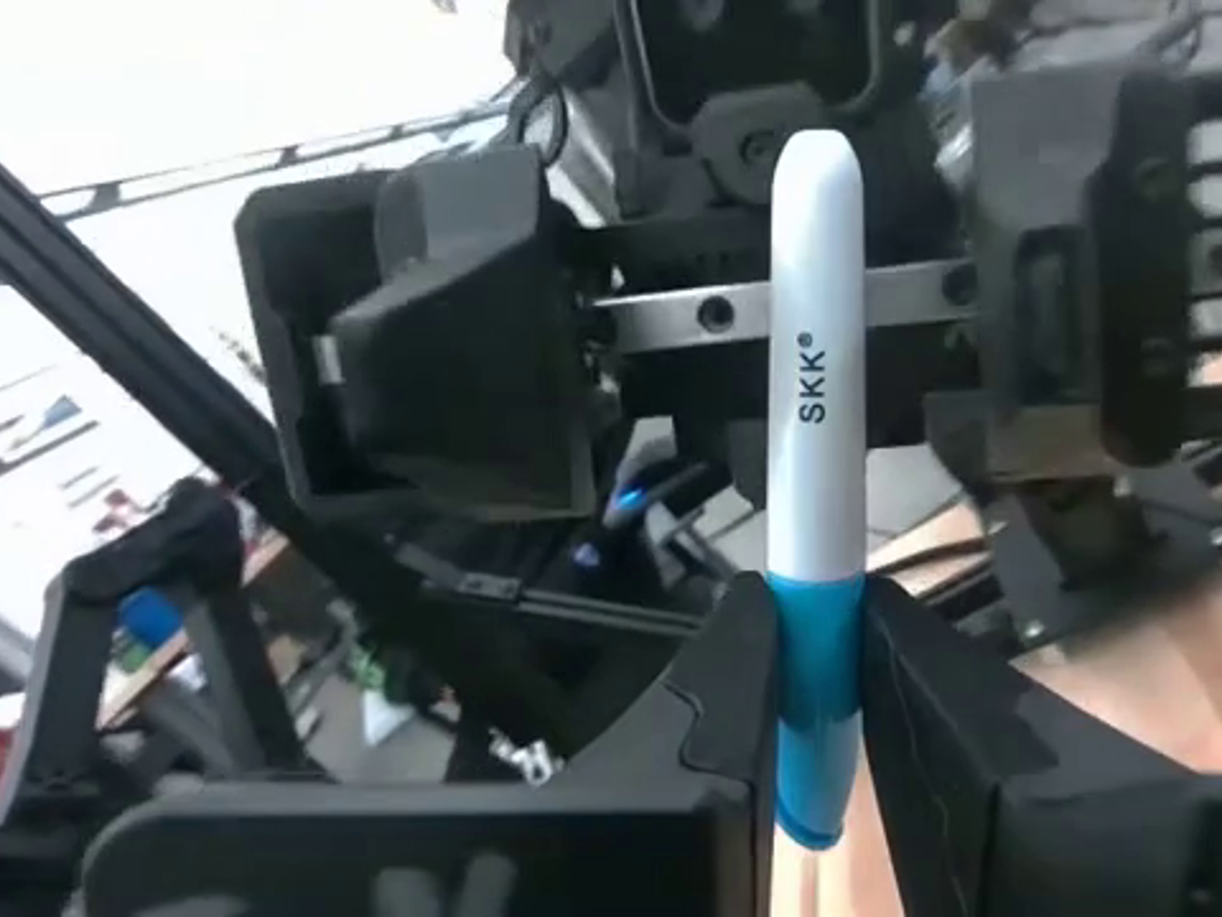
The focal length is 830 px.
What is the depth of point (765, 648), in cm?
8.4
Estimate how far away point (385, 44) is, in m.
3.765
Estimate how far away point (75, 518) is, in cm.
430.6
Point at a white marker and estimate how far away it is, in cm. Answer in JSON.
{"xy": [815, 378], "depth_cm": 9.5}
